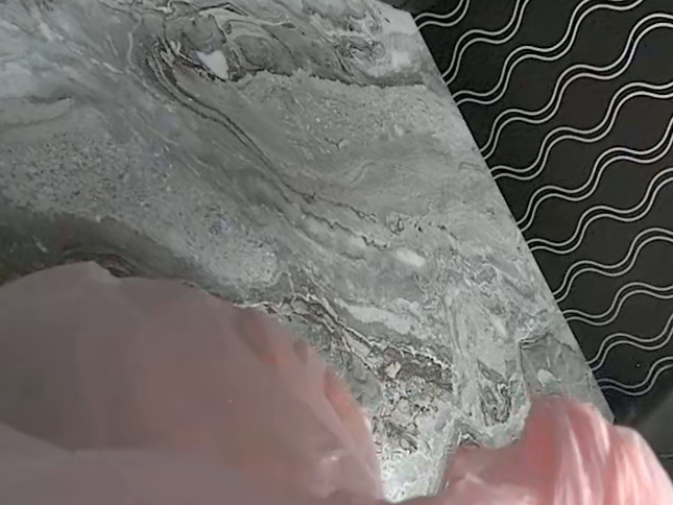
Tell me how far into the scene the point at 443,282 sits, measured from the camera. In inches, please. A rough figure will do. about 21 in
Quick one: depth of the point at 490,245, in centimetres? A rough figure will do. about 61 cm
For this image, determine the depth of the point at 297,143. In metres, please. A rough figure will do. about 0.47 m
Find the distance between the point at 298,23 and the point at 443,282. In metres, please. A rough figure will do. about 0.20 m
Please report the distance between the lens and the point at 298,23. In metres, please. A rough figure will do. about 0.53 m
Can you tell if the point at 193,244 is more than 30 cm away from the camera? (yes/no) yes
